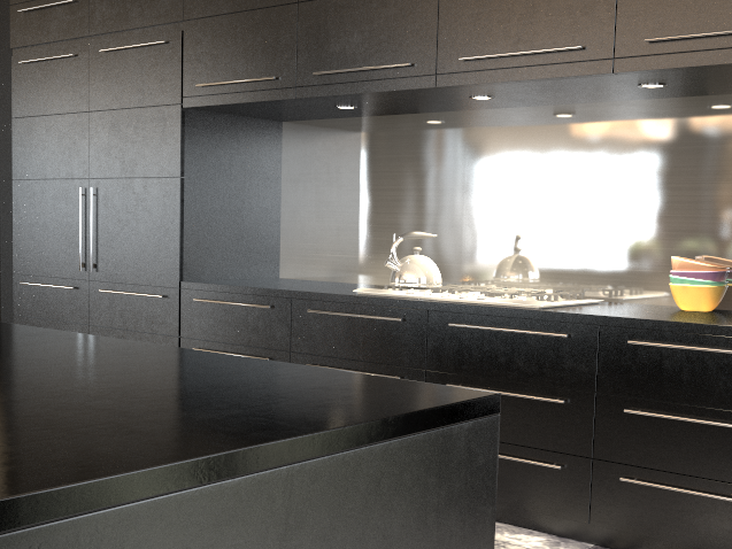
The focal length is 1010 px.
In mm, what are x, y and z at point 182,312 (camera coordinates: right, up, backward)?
(-881, -185, -4831)

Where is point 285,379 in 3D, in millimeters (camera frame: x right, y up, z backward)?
(-128, -167, -1600)

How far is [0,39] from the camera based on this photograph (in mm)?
5742

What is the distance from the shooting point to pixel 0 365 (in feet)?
5.44

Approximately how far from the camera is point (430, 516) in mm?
1396

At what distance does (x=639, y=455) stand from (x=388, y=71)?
175 centimetres

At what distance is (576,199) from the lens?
4.31 metres

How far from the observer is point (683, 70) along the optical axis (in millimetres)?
3388

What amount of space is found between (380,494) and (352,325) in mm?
2884

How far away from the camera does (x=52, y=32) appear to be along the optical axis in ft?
17.7

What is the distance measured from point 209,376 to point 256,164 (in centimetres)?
367

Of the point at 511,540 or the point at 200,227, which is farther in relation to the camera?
the point at 200,227

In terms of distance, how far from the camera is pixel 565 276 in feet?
14.3

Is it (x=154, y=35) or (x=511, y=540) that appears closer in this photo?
(x=511, y=540)

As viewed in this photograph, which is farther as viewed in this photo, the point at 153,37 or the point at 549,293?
the point at 153,37

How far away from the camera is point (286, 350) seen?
4.43 metres

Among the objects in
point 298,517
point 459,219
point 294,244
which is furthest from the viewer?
point 294,244

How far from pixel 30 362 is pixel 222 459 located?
760mm

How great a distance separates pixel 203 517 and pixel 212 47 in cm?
386

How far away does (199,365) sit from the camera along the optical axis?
5.67ft

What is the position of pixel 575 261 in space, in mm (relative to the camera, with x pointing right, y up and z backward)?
(882, 53, -4321)

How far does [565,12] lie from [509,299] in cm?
105

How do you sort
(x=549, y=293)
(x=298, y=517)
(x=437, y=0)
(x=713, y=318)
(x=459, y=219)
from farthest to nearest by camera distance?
(x=459, y=219) > (x=549, y=293) > (x=437, y=0) > (x=713, y=318) > (x=298, y=517)
